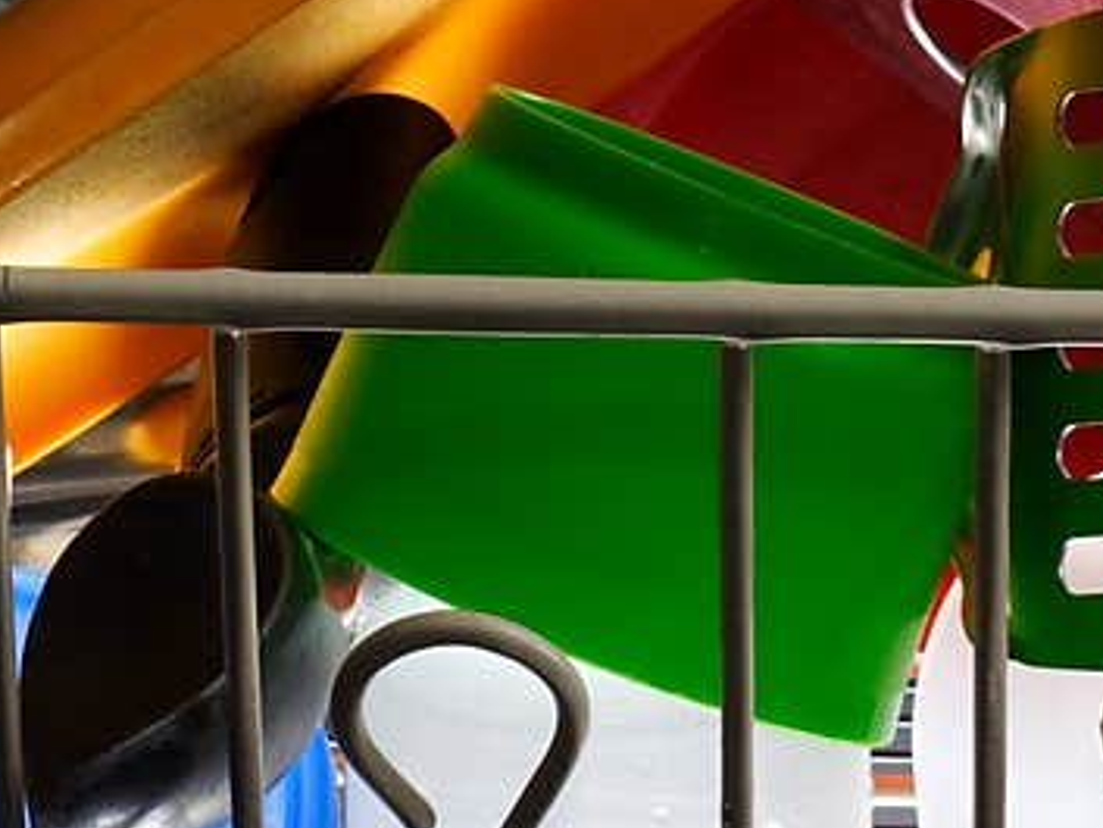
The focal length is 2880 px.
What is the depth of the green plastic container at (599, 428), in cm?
41.4
